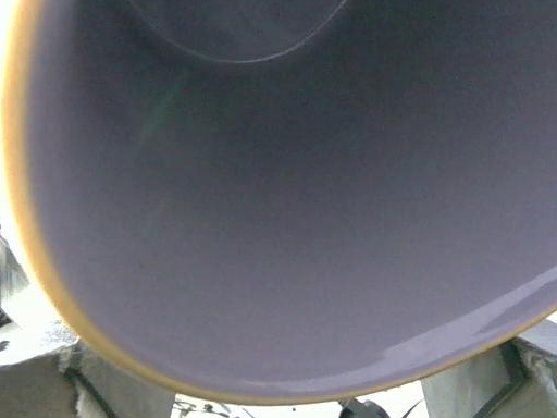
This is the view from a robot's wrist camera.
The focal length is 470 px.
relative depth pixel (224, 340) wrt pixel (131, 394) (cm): -2.6
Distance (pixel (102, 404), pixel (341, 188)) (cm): 5.6
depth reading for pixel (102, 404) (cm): 7.8
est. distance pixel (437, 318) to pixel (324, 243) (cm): 2.3
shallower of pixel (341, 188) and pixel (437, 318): pixel (437, 318)
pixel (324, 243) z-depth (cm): 8.4
